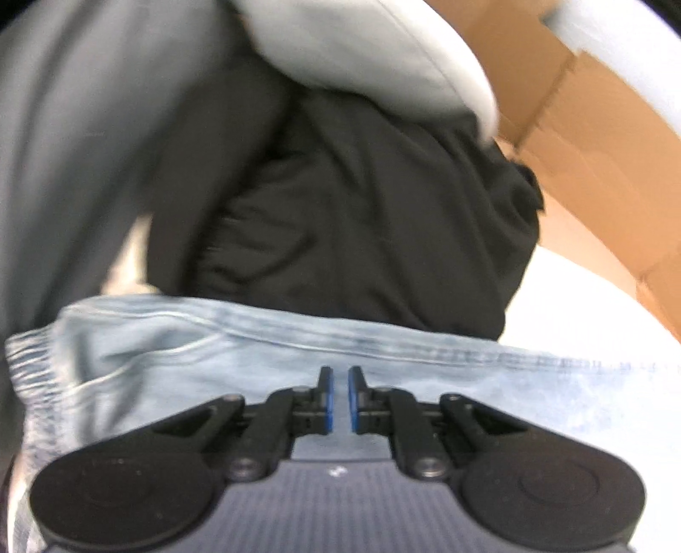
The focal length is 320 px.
| the point at column 533, row 339 depth (centimeters) | 22 |
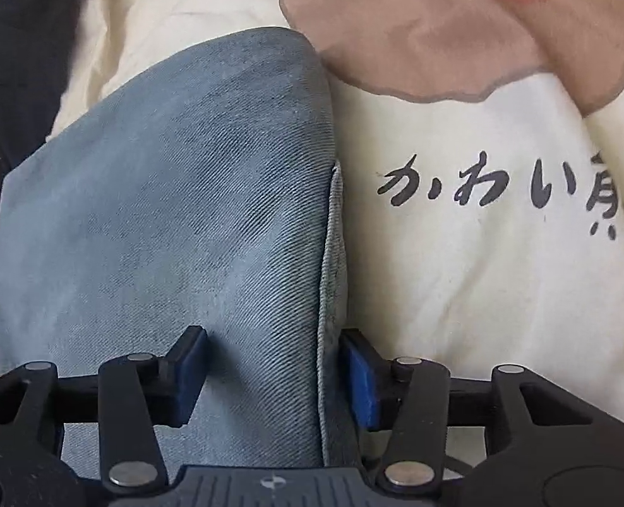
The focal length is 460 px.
| the point at column 251, row 122 depth (centimeters) | 17 |
